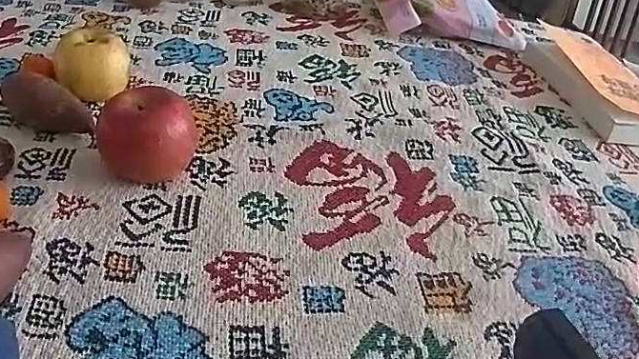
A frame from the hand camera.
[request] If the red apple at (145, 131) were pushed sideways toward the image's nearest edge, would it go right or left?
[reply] Left
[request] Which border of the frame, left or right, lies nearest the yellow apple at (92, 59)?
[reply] Left
